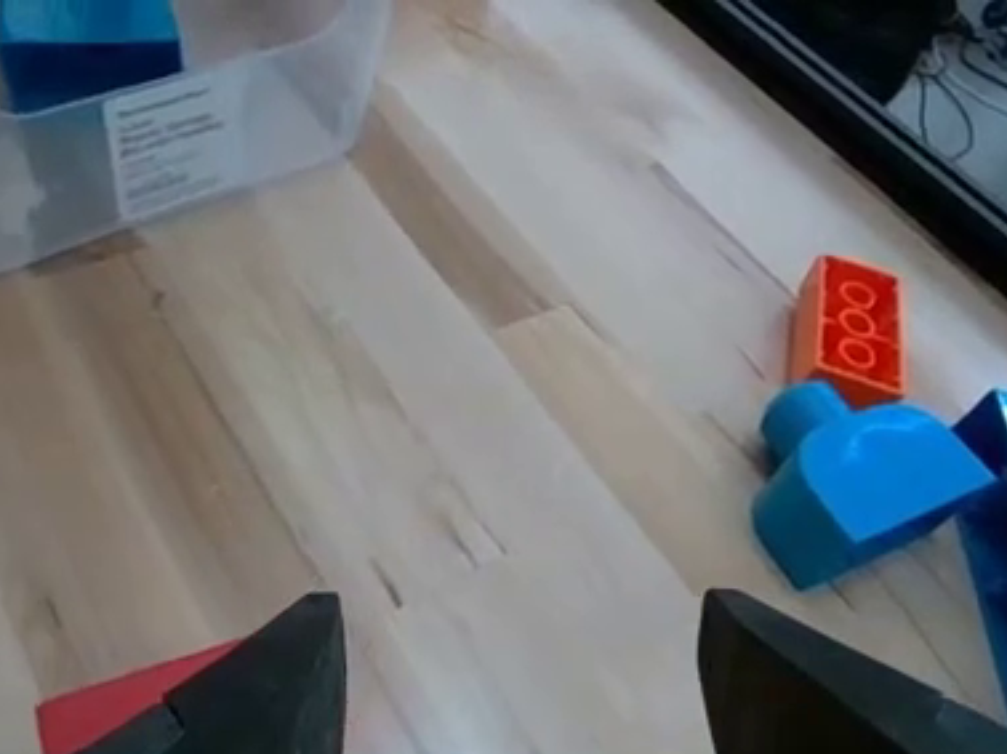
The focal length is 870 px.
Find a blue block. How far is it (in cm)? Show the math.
Pixel: (877, 478)
Edges: (758, 534), (922, 411)
Apparent span = √((922 - 758)² + (534 - 411)²) = 205 px
True span ≈ 6.6 cm
Distance = focal length · true span / apparent span = 870 · 6.6 / 205 = 28.0 cm
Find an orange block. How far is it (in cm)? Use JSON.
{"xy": [845, 321], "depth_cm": 31.8}
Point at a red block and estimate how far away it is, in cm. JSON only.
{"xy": [89, 710], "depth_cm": 18.7}
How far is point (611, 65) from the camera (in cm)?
42.6
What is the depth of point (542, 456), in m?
0.283
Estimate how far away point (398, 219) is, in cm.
33.6
